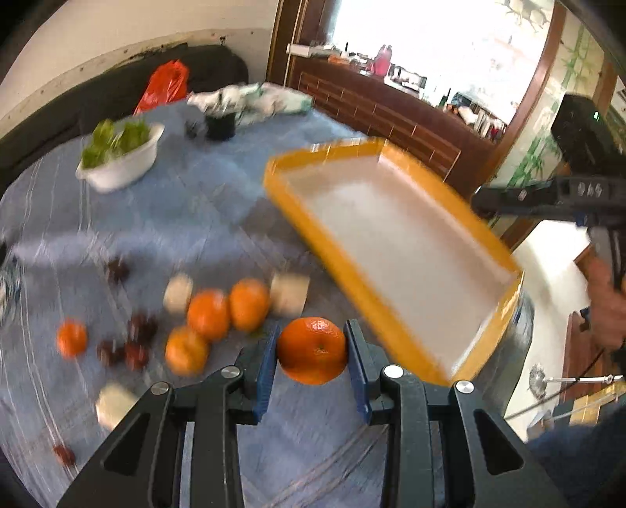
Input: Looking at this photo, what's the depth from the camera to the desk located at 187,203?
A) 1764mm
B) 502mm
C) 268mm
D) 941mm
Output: C
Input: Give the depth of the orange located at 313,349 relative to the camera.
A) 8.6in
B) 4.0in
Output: B
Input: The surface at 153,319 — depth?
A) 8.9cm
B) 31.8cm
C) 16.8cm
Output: C
